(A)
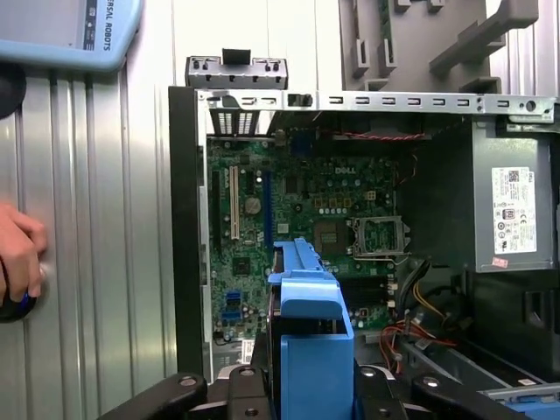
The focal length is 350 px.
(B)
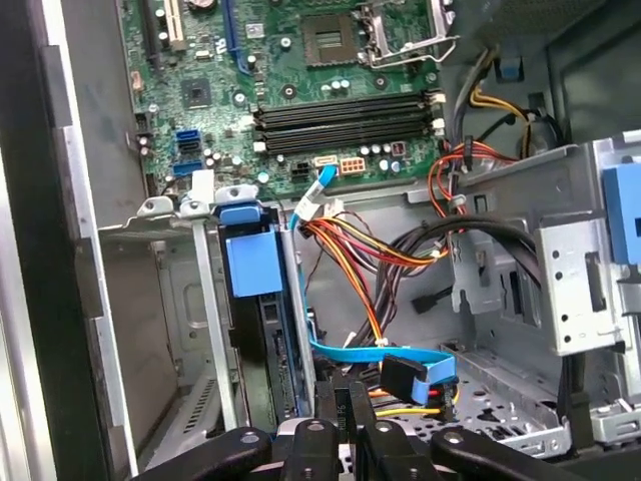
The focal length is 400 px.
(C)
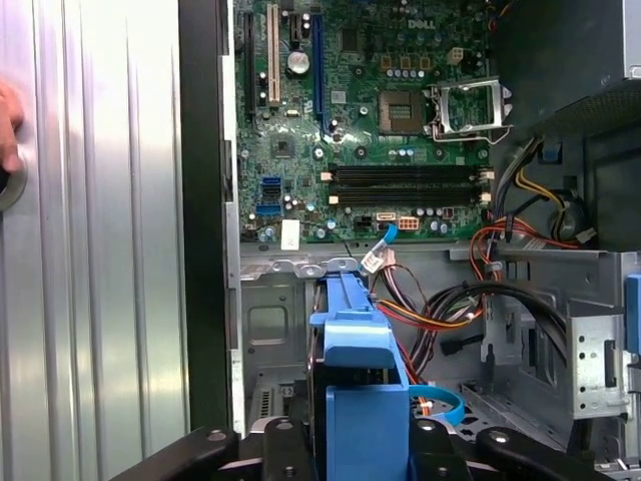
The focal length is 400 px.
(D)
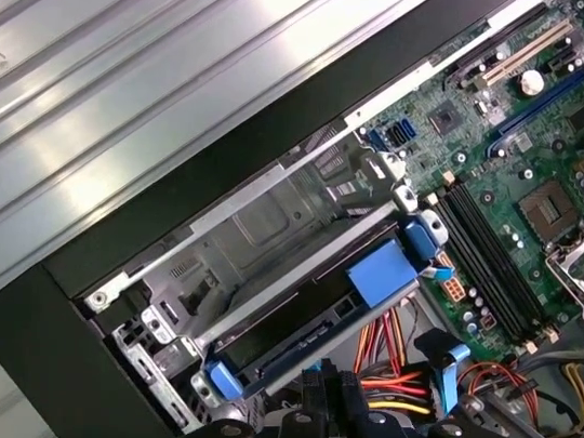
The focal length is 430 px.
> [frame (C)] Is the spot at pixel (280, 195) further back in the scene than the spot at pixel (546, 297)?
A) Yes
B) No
A)
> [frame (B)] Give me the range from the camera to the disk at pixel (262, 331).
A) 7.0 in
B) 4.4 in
A)
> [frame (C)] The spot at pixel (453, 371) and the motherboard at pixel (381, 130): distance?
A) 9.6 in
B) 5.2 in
A)
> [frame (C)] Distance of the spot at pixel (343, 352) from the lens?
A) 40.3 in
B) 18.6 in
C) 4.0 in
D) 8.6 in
C)
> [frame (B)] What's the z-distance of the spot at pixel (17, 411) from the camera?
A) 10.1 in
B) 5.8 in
B)
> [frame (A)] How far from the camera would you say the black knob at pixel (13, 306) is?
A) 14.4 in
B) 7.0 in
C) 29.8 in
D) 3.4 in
A)
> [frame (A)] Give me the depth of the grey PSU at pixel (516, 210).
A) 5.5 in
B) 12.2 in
B)
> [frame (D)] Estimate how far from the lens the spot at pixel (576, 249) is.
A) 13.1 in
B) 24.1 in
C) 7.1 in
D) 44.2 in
A)
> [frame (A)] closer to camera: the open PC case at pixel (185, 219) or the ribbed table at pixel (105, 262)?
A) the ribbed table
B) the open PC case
B)
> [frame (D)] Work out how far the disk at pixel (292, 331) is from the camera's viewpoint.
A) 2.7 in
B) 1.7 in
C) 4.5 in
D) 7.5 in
D)
